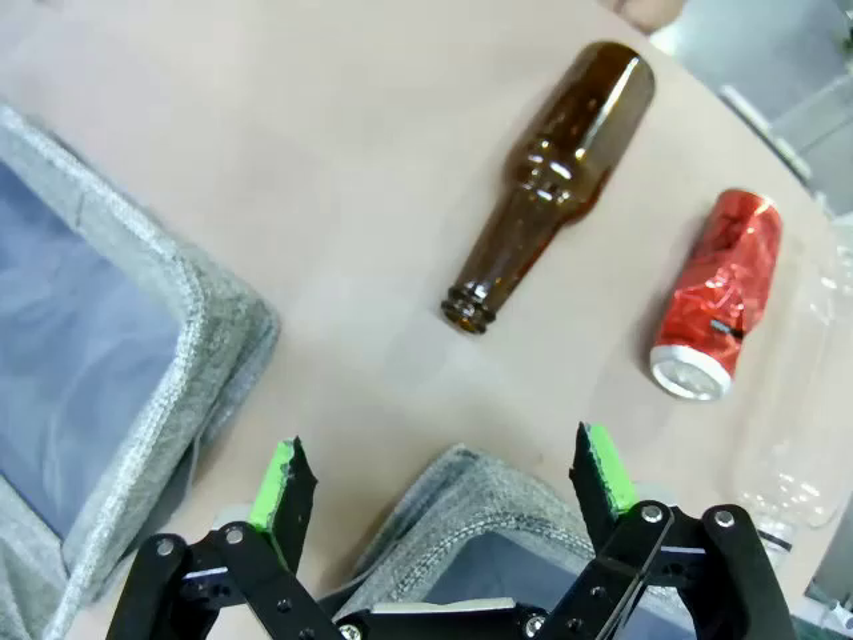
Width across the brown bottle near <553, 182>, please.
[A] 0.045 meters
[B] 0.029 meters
A
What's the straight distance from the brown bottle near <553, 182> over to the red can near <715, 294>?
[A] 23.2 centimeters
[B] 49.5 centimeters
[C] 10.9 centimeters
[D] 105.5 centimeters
C
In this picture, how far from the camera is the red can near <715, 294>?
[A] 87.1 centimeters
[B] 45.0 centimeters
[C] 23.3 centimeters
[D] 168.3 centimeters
C
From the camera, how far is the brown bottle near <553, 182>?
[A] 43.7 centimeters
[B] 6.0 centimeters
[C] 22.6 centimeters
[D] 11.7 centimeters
C
